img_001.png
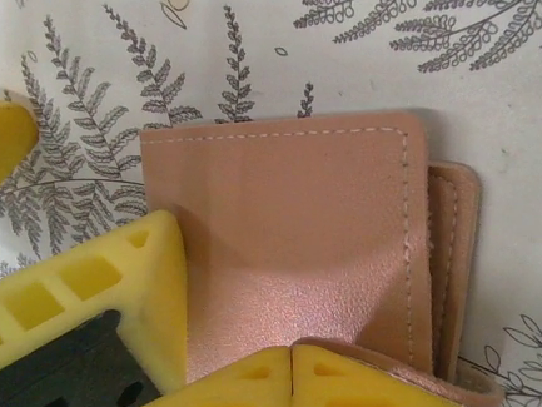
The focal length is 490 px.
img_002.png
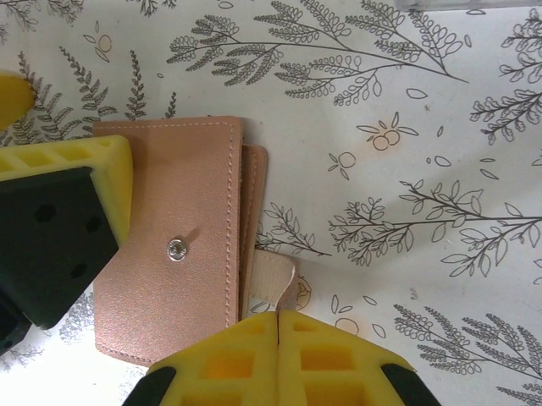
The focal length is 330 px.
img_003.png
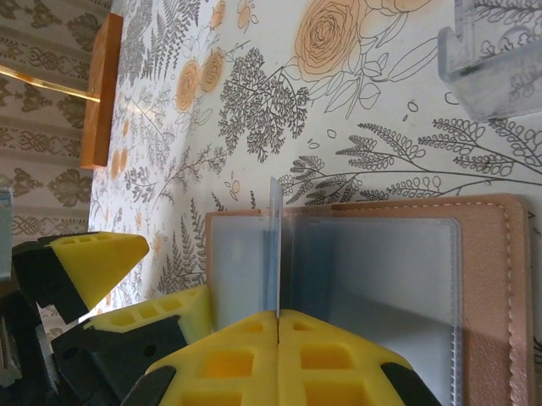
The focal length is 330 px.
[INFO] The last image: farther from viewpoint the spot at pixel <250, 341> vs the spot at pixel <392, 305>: the spot at pixel <392, 305>
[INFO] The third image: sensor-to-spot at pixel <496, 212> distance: 3 inches
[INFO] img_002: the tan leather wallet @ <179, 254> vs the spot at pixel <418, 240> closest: the spot at pixel <418, 240>
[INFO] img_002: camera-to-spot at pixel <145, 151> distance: 5 inches
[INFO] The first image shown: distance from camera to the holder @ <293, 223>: 4 inches
